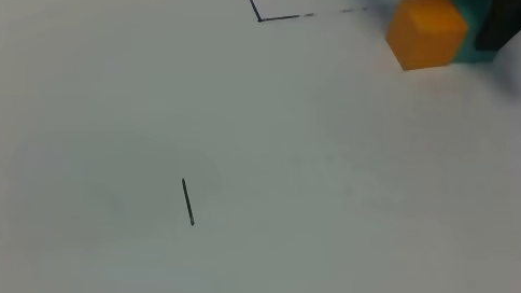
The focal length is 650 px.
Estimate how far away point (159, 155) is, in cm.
45.6
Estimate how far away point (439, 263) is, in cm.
42.0
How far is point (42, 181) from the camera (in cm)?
43.7
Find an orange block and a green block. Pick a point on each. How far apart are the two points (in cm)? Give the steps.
Orange block: pixel (428, 29), depth ~ 49.6 cm
Green block: pixel (472, 4), depth ~ 50.9 cm
Offset in the image plane ~ 4.4 cm
Depth offset = 50.9 - 49.6 = 1.3 cm
Total distance = sqrt(offset in the image plane**2 + depth offset**2) = sqrt(4.4**2 + 1.3**2) = 4.6 cm
